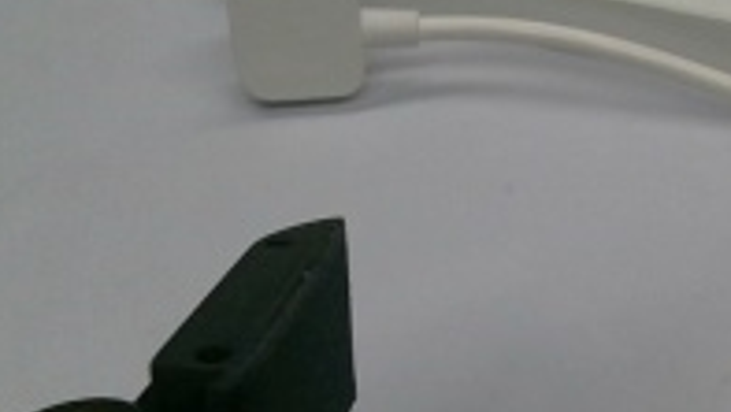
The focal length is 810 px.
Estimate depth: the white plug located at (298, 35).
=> About 242 mm.
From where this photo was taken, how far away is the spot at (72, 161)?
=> About 249 mm.
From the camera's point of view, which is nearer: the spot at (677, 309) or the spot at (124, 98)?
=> The spot at (677, 309).
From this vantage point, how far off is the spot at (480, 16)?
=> About 265 mm.
